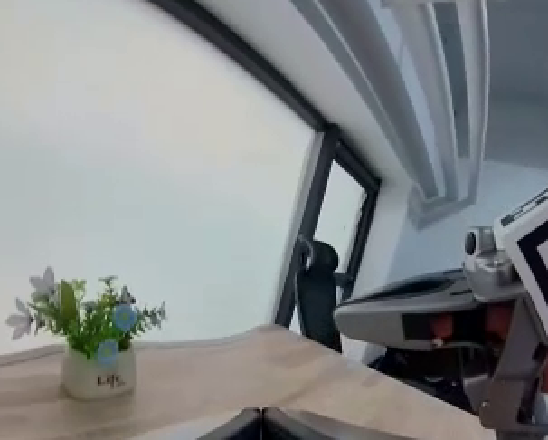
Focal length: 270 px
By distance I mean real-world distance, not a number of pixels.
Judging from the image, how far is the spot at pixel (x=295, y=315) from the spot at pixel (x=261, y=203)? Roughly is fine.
Roughly 2 ft
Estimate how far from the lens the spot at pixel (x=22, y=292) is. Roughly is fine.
Roughly 2 ft
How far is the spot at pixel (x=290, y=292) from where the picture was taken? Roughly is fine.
Roughly 5 ft
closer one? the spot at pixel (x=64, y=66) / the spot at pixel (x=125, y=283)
The spot at pixel (x=64, y=66)
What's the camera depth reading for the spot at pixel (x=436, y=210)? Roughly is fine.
Roughly 9 ft
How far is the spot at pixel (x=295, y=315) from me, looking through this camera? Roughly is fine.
Roughly 5 ft
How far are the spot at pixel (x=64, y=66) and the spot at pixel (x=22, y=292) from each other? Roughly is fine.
Roughly 2 ft
